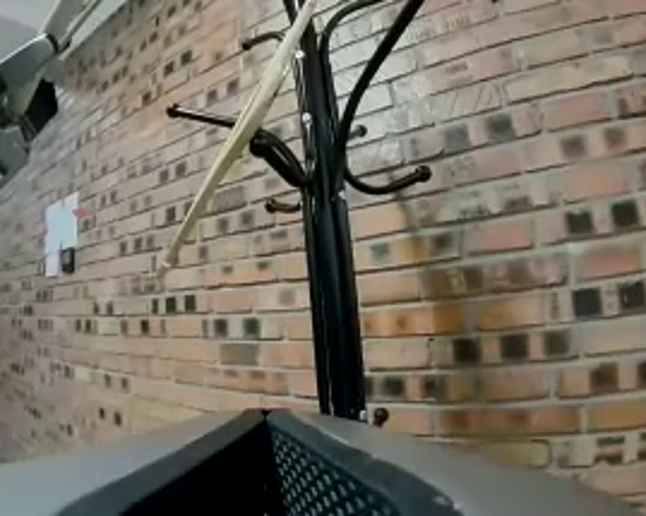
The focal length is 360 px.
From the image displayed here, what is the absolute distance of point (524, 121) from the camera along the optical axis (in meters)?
0.562

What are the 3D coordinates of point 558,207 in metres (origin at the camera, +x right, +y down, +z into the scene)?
(0.379, -0.076, 0.539)

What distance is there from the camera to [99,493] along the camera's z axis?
5.7cm

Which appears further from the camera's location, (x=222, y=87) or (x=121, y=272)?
(x=121, y=272)

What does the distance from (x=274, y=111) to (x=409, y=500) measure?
0.815 metres

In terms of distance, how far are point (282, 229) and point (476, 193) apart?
0.384 metres

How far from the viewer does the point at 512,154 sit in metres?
0.571

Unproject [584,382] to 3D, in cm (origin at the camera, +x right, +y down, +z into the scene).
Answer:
(41.6, 19.7, 51.0)

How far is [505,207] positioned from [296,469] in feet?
1.935

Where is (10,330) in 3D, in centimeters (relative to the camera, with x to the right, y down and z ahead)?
(-152.3, 38.2, 138.7)

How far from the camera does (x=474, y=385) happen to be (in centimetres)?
58.5

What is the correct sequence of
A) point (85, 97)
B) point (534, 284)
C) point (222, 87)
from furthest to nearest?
point (85, 97) → point (222, 87) → point (534, 284)

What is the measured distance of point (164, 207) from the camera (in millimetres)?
921

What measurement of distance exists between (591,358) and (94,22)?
196.3 centimetres

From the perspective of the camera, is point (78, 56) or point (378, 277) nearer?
point (378, 277)

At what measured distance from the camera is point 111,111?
1.076 m

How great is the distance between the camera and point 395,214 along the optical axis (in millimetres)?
657

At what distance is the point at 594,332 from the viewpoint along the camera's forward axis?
1.670ft

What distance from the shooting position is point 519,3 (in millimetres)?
555

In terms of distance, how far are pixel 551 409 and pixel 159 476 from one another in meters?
0.645

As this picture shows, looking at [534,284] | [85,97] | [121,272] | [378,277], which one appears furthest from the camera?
[85,97]

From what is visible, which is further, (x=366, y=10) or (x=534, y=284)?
(x=366, y=10)

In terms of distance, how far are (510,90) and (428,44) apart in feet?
0.592
